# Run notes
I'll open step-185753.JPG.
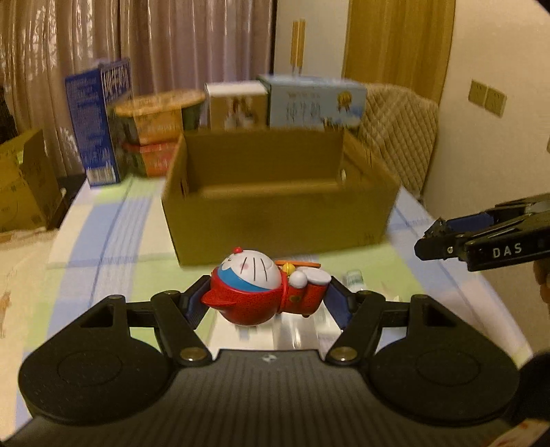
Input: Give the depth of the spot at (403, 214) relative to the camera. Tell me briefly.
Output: It's roughly 19.8 in from the lens.
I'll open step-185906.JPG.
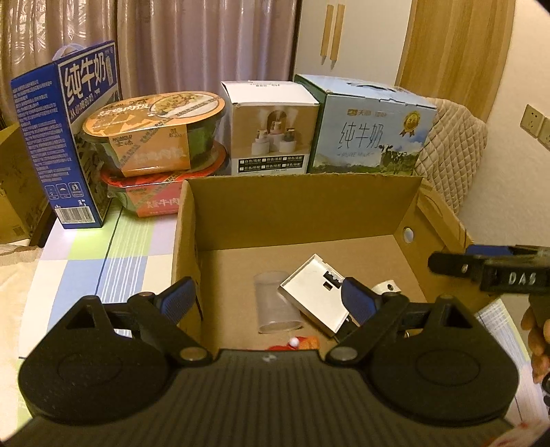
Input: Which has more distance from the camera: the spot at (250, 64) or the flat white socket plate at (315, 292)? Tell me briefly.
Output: I think the spot at (250, 64).
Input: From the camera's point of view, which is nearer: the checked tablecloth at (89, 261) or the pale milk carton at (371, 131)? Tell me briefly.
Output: The checked tablecloth, I think.
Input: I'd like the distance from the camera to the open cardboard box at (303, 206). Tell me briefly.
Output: I'd say 13.0 in.
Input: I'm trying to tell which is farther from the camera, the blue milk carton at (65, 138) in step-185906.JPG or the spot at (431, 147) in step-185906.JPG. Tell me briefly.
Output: I'd go with the spot at (431, 147) in step-185906.JPG.
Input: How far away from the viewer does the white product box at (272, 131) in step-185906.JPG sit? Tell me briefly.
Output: It's roughly 14.3 in from the lens.
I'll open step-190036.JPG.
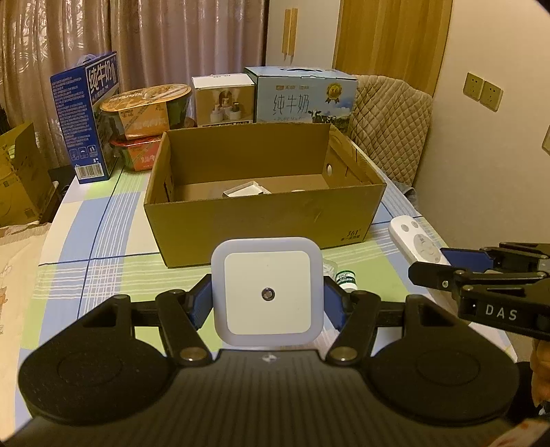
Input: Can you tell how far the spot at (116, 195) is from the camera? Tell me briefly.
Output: It's about 19.1 in away.
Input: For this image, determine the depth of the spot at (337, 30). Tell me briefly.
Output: Looks like 23.6 in.
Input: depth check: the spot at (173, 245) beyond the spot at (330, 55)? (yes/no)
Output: No.
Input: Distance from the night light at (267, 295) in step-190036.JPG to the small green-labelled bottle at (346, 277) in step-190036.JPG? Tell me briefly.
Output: It's about 9.5 in.
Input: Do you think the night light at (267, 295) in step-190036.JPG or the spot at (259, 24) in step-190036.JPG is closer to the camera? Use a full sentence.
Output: The closer one is the night light at (267, 295) in step-190036.JPG.
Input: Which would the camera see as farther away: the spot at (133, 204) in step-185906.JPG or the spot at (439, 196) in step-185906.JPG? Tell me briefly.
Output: The more distant is the spot at (133, 204) in step-185906.JPG.
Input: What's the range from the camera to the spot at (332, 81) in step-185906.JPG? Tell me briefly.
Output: It's roughly 15.4 in from the lens.
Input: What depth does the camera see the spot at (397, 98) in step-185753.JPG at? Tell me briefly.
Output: 28.7 in or so.
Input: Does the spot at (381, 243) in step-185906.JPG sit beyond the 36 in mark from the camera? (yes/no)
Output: No.
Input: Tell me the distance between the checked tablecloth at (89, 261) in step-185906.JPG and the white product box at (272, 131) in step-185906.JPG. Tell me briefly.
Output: They're about 13.5 in apart.
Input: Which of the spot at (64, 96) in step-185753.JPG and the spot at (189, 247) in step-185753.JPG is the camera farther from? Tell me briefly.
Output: My answer is the spot at (64, 96) in step-185753.JPG.
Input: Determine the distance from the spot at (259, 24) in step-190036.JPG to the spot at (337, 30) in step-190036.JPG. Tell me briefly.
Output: Best guess: 31.5 in.
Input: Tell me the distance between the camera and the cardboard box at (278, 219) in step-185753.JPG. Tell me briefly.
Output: I'd say 13.1 in.
